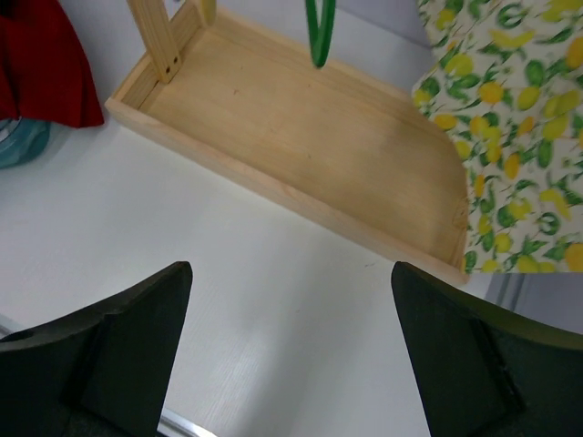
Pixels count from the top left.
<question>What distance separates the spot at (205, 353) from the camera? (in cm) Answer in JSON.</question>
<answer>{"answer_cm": 47.8}</answer>
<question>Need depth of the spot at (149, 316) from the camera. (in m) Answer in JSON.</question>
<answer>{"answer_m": 0.105}</answer>
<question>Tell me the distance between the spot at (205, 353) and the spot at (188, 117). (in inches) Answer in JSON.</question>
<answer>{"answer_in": 14.0}</answer>
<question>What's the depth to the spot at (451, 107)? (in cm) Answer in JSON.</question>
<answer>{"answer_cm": 35.2}</answer>
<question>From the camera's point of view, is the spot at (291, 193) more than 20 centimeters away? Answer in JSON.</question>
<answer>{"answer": true}</answer>
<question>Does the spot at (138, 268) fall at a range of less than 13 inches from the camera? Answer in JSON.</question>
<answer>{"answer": false}</answer>
